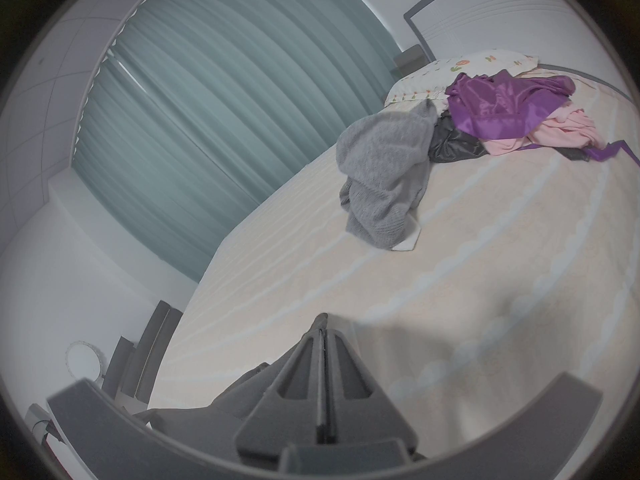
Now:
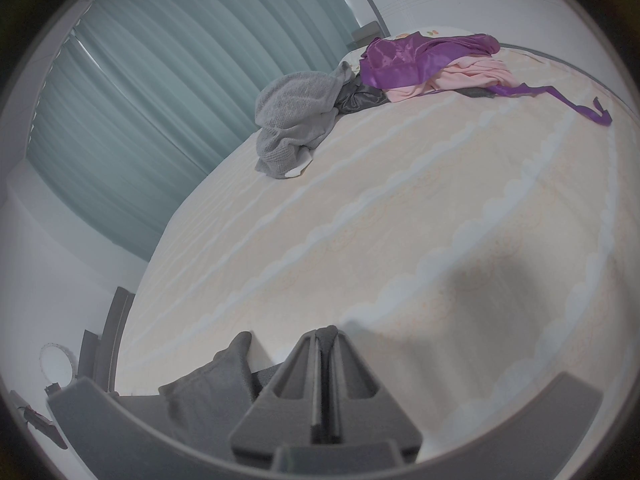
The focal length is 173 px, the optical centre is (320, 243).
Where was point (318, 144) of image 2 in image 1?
[418, 203]
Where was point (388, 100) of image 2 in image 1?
[486, 152]
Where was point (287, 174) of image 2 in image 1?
[395, 247]
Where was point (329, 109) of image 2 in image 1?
[424, 158]
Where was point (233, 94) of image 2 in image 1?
[282, 125]
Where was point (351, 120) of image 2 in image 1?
[451, 175]
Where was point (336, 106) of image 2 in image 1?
[428, 154]
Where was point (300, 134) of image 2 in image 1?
[404, 194]
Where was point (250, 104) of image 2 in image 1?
[299, 134]
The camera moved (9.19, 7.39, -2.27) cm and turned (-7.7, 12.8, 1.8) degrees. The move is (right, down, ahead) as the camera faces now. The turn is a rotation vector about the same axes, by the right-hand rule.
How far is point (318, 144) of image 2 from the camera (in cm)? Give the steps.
In image 1: (418, 203)
Lens distortion: too large to triangulate
Estimated depth ≈ 26.7 cm
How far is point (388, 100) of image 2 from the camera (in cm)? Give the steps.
In image 1: (486, 152)
Lens distortion: too large to triangulate
Estimated depth ≈ 23.8 cm
